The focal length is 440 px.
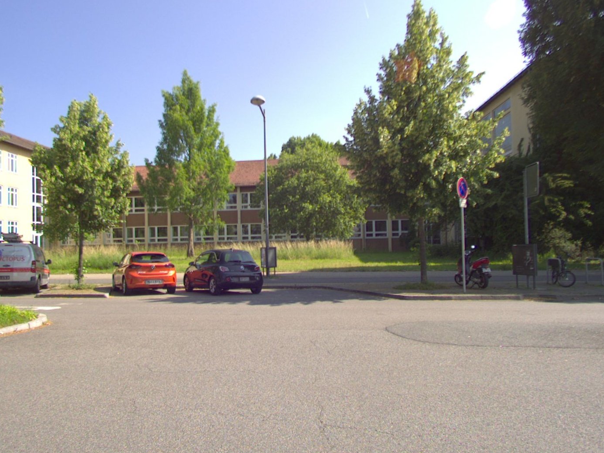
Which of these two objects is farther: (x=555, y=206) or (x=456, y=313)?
(x=555, y=206)

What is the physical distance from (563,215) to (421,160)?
16.6m

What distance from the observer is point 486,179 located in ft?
43.8

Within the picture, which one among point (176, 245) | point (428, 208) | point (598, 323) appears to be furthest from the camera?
point (176, 245)

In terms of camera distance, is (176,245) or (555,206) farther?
(176,245)

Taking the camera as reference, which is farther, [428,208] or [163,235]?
[163,235]

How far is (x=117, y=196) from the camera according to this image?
51.5ft

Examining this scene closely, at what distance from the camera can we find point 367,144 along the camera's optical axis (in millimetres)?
14105

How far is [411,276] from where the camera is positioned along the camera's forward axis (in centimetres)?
1960

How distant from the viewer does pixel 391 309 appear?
971 cm

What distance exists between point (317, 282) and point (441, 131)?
7628 millimetres

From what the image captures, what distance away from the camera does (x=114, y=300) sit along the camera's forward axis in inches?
487

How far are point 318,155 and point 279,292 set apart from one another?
853 inches

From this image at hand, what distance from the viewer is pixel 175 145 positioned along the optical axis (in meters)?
32.3

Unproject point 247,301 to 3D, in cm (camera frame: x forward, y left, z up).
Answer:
(1163, 149, -196)

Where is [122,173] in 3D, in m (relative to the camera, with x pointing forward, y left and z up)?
(15.38, 6.55, 1.88)

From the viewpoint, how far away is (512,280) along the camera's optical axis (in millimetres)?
17414

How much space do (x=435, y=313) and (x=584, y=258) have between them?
62.3 feet

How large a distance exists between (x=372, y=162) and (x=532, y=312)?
6.12 m

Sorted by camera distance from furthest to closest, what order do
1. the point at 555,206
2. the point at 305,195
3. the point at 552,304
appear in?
the point at 305,195 > the point at 555,206 > the point at 552,304

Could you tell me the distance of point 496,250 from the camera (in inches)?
1107

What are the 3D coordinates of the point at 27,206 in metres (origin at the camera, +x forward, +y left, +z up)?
(46.28, 31.05, 2.20)

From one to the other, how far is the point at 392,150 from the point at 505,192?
16539 millimetres
